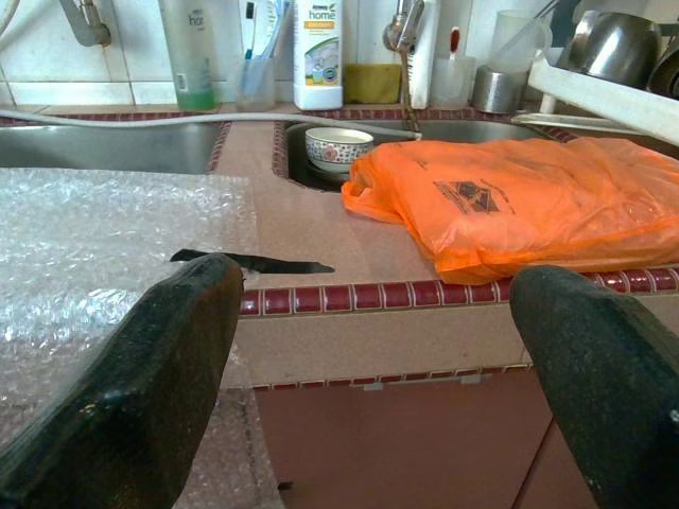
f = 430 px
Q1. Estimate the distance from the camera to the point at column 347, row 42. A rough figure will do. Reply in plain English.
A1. The estimated depth of the point at column 347, row 42 from the camera is 0.73 meters.

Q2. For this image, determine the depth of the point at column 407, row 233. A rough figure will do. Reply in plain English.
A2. The image puts the point at column 407, row 233 at a depth of 0.35 meters.

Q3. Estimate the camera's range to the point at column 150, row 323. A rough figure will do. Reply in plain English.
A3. The estimated depth of the point at column 150, row 323 from the camera is 0.07 meters.

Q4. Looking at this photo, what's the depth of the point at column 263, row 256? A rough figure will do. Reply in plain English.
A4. Measured from the camera, the point at column 263, row 256 is 0.31 meters away.

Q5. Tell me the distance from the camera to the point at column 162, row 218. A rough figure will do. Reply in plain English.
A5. In this image, the depth of the point at column 162, row 218 is roughly 0.32 meters.

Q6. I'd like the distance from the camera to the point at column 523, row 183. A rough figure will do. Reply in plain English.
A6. Relative to the camera, the point at column 523, row 183 sits at a depth of 0.32 meters.

